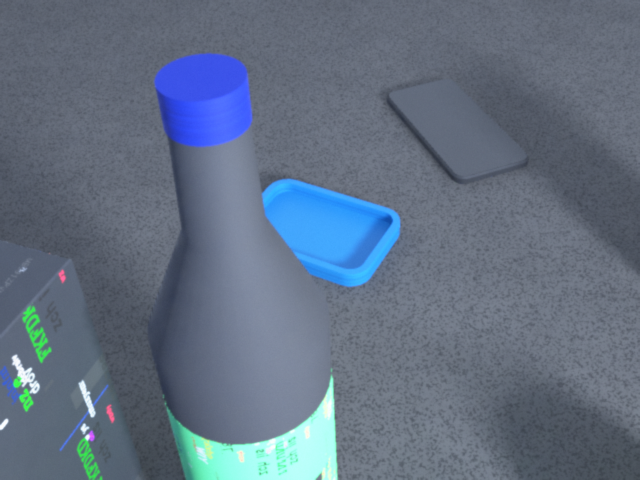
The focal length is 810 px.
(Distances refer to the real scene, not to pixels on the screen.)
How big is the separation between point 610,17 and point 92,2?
613mm

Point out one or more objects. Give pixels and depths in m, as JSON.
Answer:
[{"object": "tray", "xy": [331, 230], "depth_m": 0.657}]

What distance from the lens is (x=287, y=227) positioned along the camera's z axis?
2.173 feet

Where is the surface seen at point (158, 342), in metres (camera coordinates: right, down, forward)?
(-0.064, 0.041, 0.323)

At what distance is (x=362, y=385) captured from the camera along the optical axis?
0.543m

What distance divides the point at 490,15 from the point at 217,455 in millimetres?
722

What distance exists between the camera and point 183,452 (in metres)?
0.364

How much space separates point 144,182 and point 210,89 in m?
0.478

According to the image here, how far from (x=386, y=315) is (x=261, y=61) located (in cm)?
39.1

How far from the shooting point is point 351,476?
0.492 metres

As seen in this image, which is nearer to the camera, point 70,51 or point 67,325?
point 67,325

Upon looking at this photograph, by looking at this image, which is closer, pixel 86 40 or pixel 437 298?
pixel 437 298

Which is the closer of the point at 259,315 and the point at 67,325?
the point at 259,315

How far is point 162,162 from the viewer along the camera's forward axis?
742mm

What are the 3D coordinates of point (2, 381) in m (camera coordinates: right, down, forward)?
(-0.130, 0.058, 0.334)

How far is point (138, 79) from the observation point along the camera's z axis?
33.62 inches

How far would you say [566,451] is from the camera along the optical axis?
1.639ft

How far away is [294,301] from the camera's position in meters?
0.315
